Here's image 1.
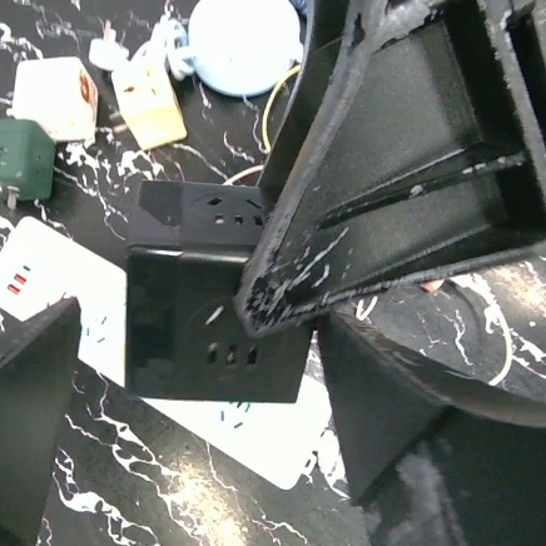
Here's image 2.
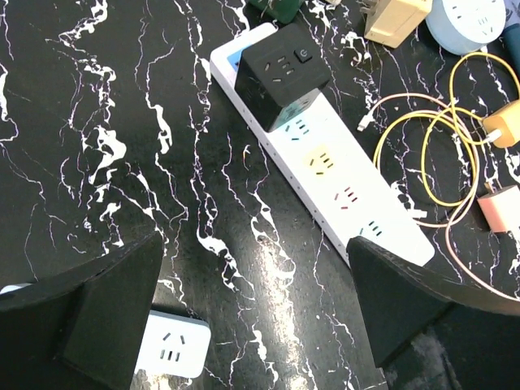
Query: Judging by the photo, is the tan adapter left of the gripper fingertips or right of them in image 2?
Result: Right.
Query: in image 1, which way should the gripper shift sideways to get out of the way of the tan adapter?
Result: Right.
